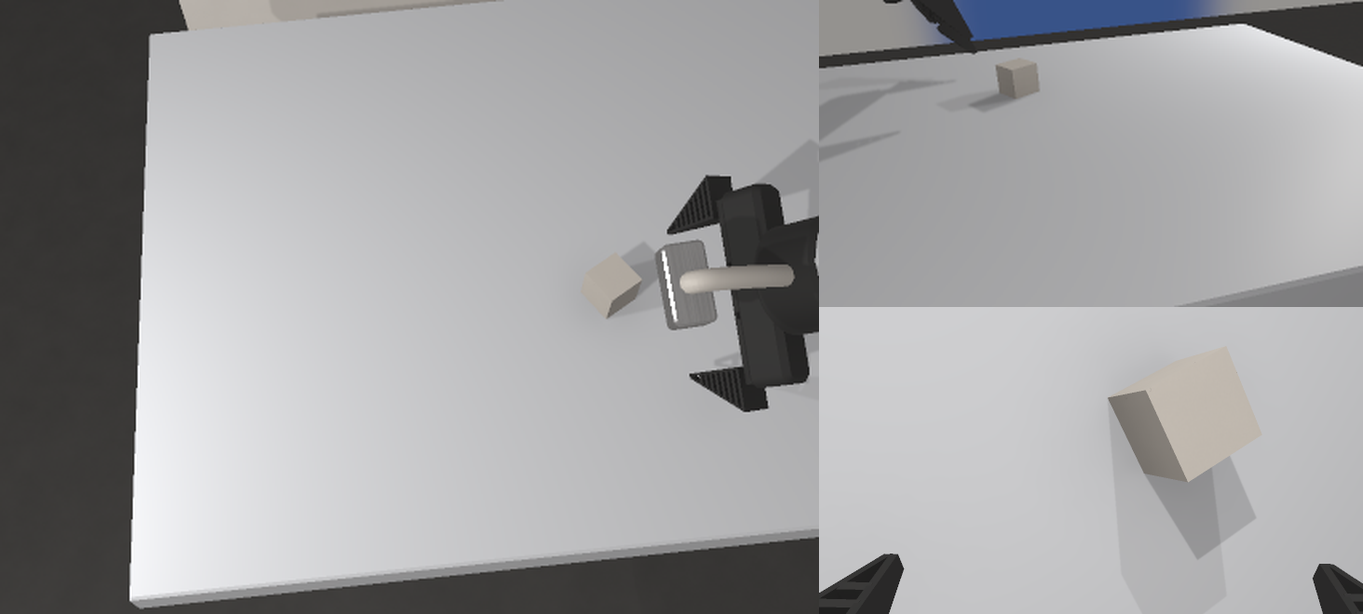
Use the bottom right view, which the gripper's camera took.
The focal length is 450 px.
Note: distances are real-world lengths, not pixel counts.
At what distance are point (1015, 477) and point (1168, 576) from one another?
68 mm

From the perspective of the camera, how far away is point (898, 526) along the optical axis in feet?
0.446

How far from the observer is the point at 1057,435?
150mm

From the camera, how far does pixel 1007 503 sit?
146mm

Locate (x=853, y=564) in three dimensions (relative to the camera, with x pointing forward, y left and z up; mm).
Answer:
(133, 69, -30)

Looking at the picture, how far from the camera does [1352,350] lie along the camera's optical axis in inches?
7.48

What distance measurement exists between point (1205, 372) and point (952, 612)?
10.8 cm

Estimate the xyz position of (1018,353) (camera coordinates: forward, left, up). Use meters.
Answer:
(0.144, 0.023, 0.034)

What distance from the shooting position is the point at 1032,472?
14.8 centimetres

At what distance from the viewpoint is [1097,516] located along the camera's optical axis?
0.513 ft

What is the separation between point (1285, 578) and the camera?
18.5 cm

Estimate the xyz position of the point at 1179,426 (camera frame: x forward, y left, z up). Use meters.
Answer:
(0.131, -0.026, 0.010)

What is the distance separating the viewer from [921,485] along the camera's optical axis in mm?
137

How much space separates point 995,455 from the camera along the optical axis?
0.472ft
